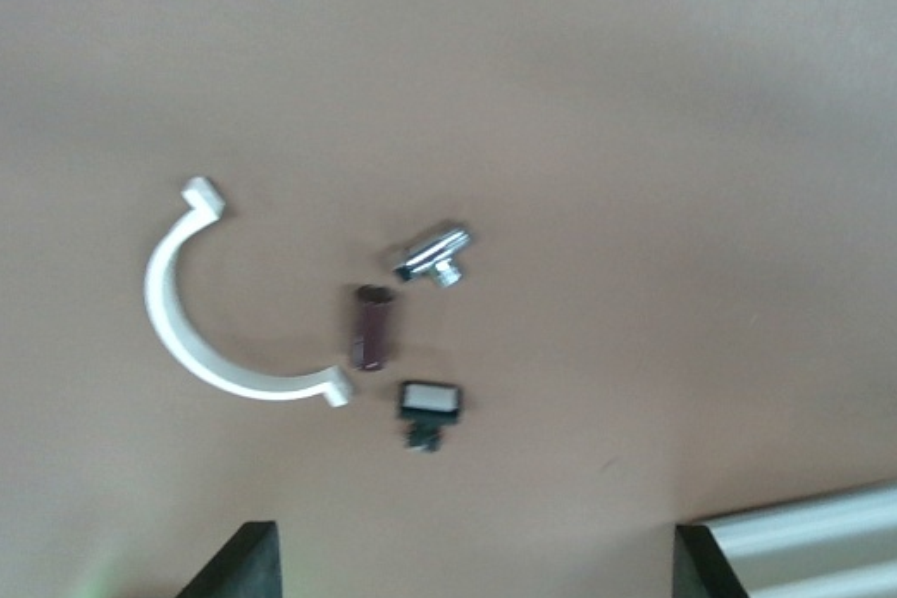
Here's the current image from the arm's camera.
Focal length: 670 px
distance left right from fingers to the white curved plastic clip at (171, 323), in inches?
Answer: Lining my fingers up with the white curved plastic clip at (171, 323) takes a sideways move of 9.7 in left.
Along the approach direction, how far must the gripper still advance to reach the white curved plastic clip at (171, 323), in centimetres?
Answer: Counting only the direction the gripper points, the white curved plastic clip at (171, 323) is ahead of the jaw tips by 33.0 cm.
